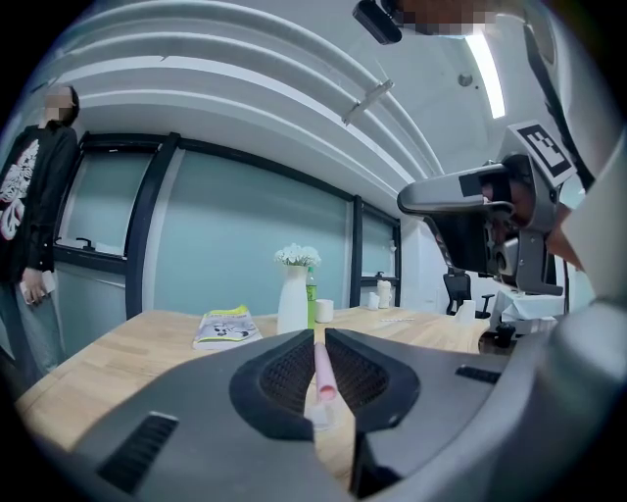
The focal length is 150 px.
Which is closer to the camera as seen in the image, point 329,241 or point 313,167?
point 313,167

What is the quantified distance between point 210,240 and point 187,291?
0.343 meters

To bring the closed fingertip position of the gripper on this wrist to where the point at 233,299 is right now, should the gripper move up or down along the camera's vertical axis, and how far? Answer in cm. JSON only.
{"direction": "down", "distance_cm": 25.4}

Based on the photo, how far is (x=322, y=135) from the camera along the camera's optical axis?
3.086ft

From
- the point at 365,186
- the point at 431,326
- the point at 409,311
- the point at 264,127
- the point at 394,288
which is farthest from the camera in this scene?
the point at 394,288

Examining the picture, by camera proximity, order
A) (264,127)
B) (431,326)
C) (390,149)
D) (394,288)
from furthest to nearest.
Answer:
(394,288)
(390,149)
(264,127)
(431,326)

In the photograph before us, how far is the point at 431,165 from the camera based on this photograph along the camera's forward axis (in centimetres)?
104.2

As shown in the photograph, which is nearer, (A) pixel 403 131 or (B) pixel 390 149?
(A) pixel 403 131

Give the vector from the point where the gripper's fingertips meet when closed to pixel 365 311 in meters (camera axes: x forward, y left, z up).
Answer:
(0.710, -0.296, -0.302)

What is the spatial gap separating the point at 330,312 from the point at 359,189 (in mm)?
1194

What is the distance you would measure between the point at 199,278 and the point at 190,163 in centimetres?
78.5

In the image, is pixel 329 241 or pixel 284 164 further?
pixel 329 241

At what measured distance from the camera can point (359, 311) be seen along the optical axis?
805 millimetres

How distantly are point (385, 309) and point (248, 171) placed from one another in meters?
1.366

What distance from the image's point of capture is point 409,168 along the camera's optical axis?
1157 mm

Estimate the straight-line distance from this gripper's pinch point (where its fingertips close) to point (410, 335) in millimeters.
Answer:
559

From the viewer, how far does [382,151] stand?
1076 mm

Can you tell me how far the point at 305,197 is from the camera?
1.214m

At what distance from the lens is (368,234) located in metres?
1.615

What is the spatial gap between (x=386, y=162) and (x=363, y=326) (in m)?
1.387

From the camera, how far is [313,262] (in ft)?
1.395

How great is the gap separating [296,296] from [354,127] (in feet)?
3.912

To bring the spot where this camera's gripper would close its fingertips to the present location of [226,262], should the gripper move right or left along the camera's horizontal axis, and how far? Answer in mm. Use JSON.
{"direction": "left", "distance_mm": 569}

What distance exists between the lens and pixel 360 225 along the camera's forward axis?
1.419m

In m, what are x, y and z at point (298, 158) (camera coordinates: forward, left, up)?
(0.976, 0.123, 0.691)

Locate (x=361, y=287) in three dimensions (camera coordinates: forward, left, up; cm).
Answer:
(146.1, -48.6, -37.1)

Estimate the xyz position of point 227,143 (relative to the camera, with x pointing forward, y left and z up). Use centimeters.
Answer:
(79.2, 60.1, 74.8)
